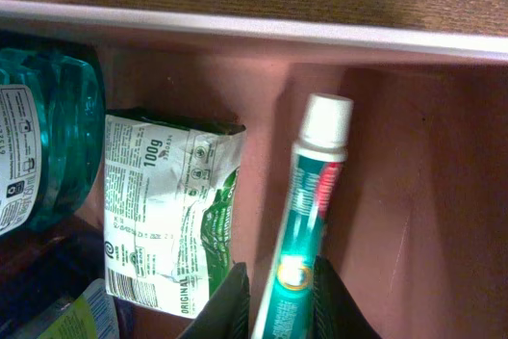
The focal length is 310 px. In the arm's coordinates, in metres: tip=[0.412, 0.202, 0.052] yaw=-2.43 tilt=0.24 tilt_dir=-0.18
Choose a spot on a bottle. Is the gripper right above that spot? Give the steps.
Bottle: at (33, 90)
Spot straight below the gripper: (287, 208)
Error right in the picture ≈ -0.091 m
Error up in the picture ≈ 0.056 m
Picture right, in the arm's axes = (cos(yaw), sin(yaw)) = (cos(-2.43), sin(-2.43)) = (-0.757, -0.653)
Picture up, in the arm's axes = (-sin(yaw), cos(yaw)) = (0.653, -0.757)
Move = error right * picture right + error up * picture up = -0.091 * (-0.757, -0.653) + 0.056 * (0.653, -0.757) = (0.105, 0.017) m
Goal = tip + move = (0.412, 0.202) + (0.105, 0.017) = (0.517, 0.219) m
Length of the move = sqrt(0.105^2 + 0.017^2) = 0.106 m
Lined up (within 0.02 m)? 0.106 >= 0.02, so no
